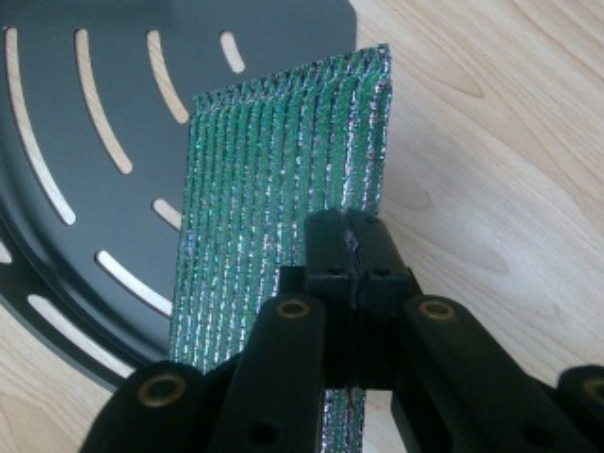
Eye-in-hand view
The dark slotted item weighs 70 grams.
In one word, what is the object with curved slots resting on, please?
Wood
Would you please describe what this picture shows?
A black gripper is holding a shiny green ribbed item over a dark slotted tray that rests on a light wood-grain surface.
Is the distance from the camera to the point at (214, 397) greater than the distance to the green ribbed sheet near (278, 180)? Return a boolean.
false
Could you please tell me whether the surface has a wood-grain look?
Yes, it does.
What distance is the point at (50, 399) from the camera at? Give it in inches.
Maybe 8.2 inches.
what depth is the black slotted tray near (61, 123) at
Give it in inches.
Maybe 8.7 inches.
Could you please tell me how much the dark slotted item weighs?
The dark slotted item weighs 70 grams.
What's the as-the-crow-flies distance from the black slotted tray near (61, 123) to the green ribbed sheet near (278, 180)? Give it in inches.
roughly 6.1 inches
